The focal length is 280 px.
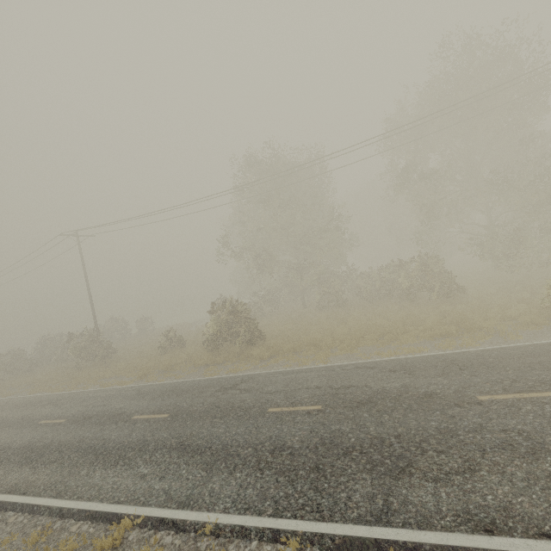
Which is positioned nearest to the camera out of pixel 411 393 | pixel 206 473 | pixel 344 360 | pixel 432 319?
pixel 206 473

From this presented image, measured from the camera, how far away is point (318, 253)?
23.3m

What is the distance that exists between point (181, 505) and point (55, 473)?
528 cm

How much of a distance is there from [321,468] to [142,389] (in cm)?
1164

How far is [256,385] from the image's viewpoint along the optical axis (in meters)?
11.3

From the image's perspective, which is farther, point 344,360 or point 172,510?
point 344,360

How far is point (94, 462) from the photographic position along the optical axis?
27.3ft

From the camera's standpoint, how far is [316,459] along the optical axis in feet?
20.5

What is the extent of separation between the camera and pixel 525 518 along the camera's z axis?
13.4 ft

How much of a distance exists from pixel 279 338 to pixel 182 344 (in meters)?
9.41

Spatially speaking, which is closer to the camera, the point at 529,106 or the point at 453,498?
the point at 453,498

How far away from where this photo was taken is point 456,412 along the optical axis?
6648 millimetres

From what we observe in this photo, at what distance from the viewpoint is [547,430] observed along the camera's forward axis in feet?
18.1

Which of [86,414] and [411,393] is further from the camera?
[86,414]

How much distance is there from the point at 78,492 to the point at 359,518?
7.19 meters

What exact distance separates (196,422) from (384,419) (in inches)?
236

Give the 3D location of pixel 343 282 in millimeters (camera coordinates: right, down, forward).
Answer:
(6556, 701, 26391)

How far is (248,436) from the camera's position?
7711 millimetres

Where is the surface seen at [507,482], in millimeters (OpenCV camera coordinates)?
(3938, 3514, 4676)

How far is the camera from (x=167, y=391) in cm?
1309

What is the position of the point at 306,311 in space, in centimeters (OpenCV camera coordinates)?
(288, 327, 2523)

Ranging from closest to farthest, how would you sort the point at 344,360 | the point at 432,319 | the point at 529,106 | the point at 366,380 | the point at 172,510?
1. the point at 172,510
2. the point at 366,380
3. the point at 344,360
4. the point at 432,319
5. the point at 529,106
